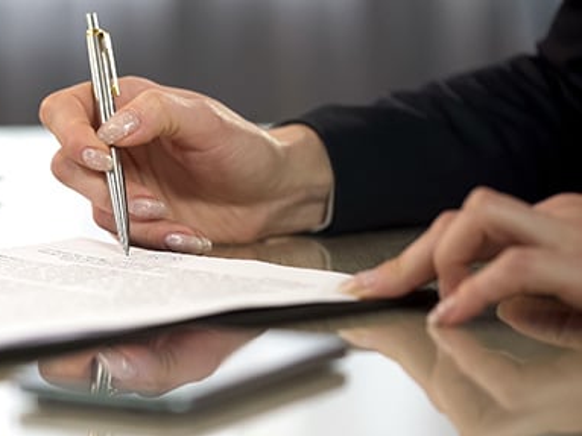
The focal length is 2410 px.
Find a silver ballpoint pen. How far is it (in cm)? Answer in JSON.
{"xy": [107, 110], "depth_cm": 128.0}
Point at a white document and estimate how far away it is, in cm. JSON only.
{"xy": [2, 293], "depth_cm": 107.6}
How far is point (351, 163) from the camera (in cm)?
142.7
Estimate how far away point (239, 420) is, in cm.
94.7
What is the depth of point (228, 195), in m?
1.370
